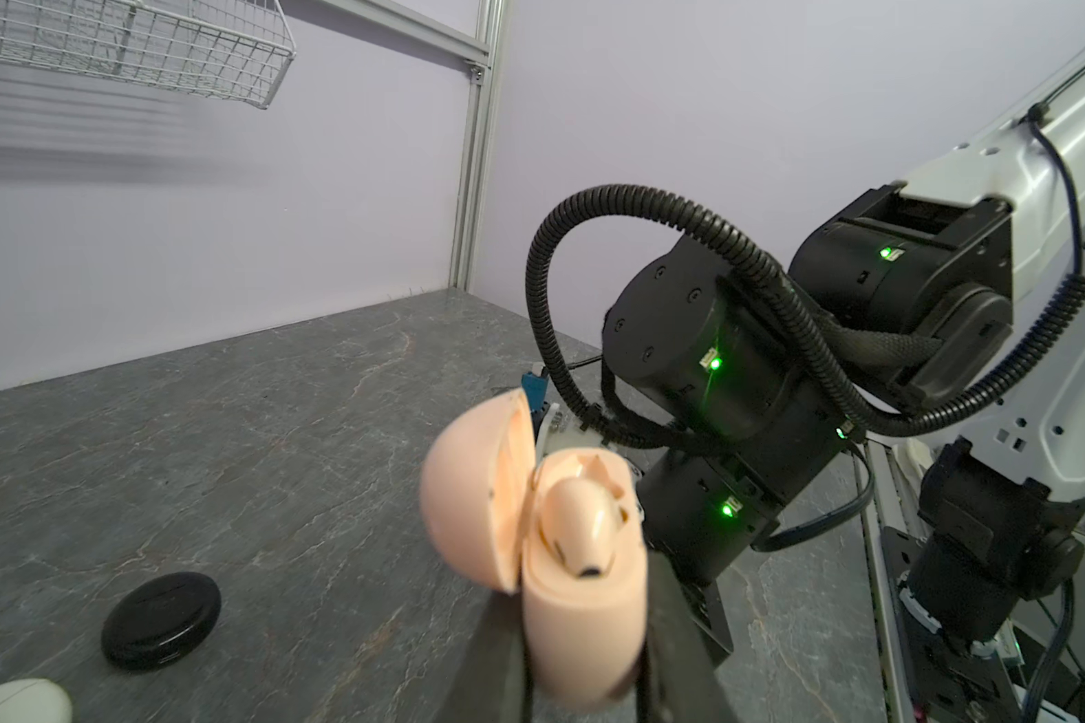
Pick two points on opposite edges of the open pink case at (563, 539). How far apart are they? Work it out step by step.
True span ≈ 2.7 cm
Edges: (494, 589), (633, 489)
Apparent span = sqrt((633 - 494)^2 + (589 - 489)^2) = 171 px
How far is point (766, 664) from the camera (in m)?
0.32
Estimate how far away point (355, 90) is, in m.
0.64
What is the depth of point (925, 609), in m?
0.38
